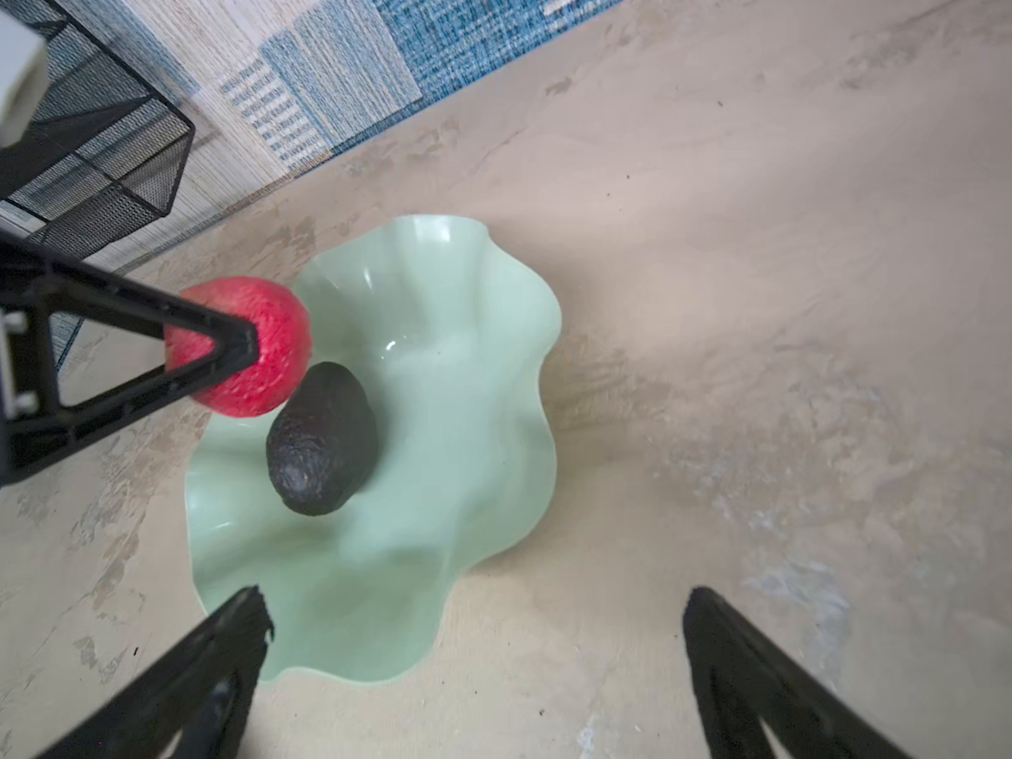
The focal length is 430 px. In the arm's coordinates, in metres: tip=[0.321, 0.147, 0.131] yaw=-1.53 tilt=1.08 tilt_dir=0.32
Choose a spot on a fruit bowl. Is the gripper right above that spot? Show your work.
Fruit bowl: at (434, 314)
Where the gripper would land: (596, 633)
Error right in the image: about -0.071 m
Error up in the image: about 0.168 m
Image right, in the arm's axes = (cos(yaw), sin(yaw)) = (cos(-1.53), sin(-1.53)) = (0.041, -0.999)
Image up, in the arm's axes = (-sin(yaw), cos(yaw)) = (0.999, 0.041)
Move = error right * image right + error up * image up = -0.071 * (0.041, -0.999) + 0.168 * (0.999, 0.041) = (0.165, 0.078) m
New position = tip + move = (0.321, 0.147) + (0.165, 0.078) = (0.486, 0.225) m
Distance to move = sqrt(0.165^2 + 0.078^2) = 0.183 m
Lined up (within 0.02 m)? 0.183 >= 0.02, so no
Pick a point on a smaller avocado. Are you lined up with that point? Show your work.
Smaller avocado: at (324, 428)
Where the gripper would land: (596, 633)
Error right in the image: about -0.125 m
Error up in the image: about 0.095 m
Image right, in the arm's axes = (cos(yaw), sin(yaw)) = (cos(-1.53), sin(-1.53)) = (0.041, -0.999)
Image up, in the arm's axes = (-sin(yaw), cos(yaw)) = (0.999, 0.041)
Move = error right * image right + error up * image up = -0.125 * (0.041, -0.999) + 0.095 * (0.999, 0.041) = (0.090, 0.129) m
New position = tip + move = (0.321, 0.147) + (0.090, 0.129) = (0.411, 0.276) m
Distance to move = sqrt(0.090^2 + 0.129^2) = 0.157 m
Lined up (within 0.02 m)? 0.157 >= 0.02, so no
